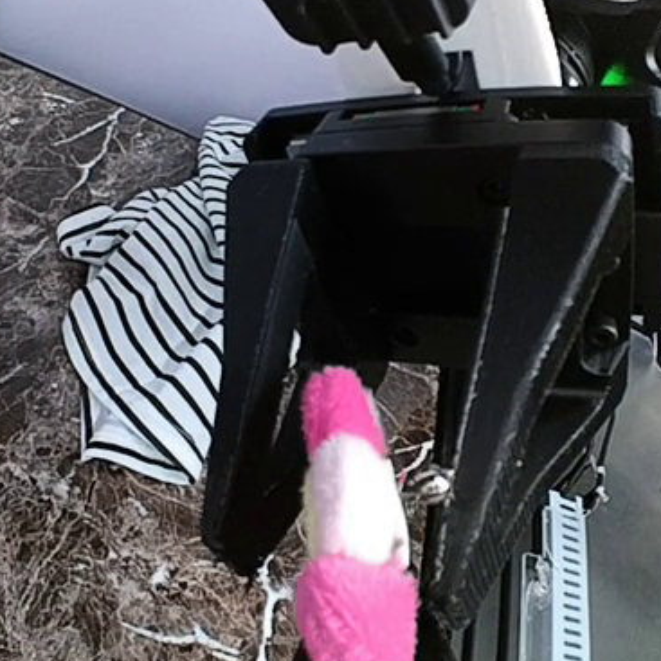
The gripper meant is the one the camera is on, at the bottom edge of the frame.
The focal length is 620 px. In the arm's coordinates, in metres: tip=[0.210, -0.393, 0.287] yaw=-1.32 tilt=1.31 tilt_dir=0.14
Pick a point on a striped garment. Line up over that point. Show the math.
Striped garment: at (144, 319)
Going straight down, the gripper lands at: (363, 633)
Error right in the picture ≈ -0.070 m
Error up in the picture ≈ 0.288 m
Picture right, in the arm's axes = (cos(yaw), sin(yaw)) = (cos(-1.32), sin(-1.32)) = (0.248, -0.969)
Picture up, in the arm's axes = (-sin(yaw), cos(yaw)) = (0.969, 0.248)
Move = error right × picture right + error up × picture up = -0.070 × (0.248, -0.969) + 0.288 × (0.969, 0.248) = (0.262, 0.139) m
New position = tip + move = (0.210, -0.393) + (0.262, 0.139) = (0.472, -0.254) m
Distance to move = √(0.262² + 0.139²) = 0.297 m
Lined up already (within 0.02 m)? 0.297 ≥ 0.02, so no
